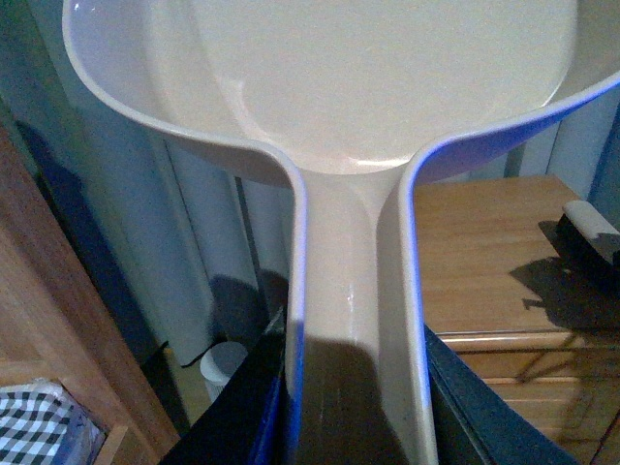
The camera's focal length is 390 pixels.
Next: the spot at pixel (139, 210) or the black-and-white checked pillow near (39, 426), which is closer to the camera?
The black-and-white checked pillow near (39, 426) is closer.
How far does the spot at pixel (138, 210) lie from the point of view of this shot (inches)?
About 32.0 in.
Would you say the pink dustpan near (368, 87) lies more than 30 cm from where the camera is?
No
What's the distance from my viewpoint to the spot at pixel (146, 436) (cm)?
The camera is 55.4 cm from the spot at pixel (146, 436).
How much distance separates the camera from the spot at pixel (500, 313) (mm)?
About 483 mm.
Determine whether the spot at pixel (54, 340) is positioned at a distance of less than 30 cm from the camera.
No
